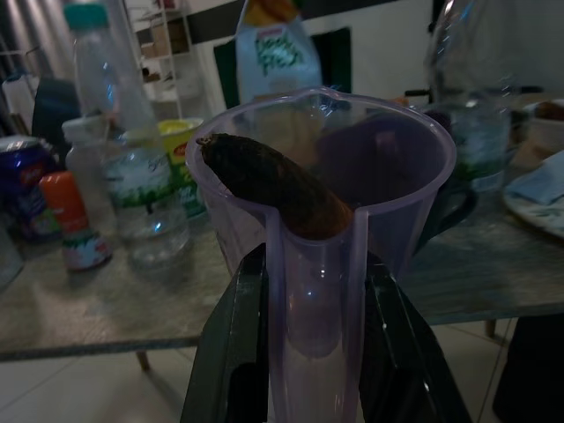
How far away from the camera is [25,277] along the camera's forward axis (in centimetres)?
34.8

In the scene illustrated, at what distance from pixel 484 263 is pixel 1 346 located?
14.85 inches

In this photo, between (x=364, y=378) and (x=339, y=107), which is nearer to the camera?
(x=364, y=378)

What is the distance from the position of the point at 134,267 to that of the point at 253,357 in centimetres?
31.3

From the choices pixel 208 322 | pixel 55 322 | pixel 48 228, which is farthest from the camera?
pixel 48 228

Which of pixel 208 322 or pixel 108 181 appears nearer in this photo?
pixel 208 322

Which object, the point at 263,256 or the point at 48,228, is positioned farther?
the point at 48,228

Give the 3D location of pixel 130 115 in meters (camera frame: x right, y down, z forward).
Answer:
(-0.140, -0.087, 0.322)

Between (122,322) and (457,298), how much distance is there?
9.80 inches

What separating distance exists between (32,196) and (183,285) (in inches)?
9.49

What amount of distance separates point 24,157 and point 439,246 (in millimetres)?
446

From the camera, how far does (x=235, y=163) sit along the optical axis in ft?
0.284

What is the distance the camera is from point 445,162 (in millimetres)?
122

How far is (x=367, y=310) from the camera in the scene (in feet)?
0.253

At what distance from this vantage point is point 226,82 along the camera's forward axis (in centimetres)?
41.9

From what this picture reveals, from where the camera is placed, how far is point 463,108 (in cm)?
31.5

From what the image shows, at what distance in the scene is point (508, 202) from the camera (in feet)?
1.126

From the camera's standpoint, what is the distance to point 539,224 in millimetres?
305

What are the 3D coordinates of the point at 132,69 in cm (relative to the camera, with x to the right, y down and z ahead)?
(-14.0, -13.1, 32.7)

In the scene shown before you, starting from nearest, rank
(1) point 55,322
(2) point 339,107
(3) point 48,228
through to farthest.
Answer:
(2) point 339,107, (1) point 55,322, (3) point 48,228

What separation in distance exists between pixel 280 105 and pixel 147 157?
0.201 m

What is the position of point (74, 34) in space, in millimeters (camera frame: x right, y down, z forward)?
(-172, -144, 288)

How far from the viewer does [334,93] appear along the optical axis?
173mm
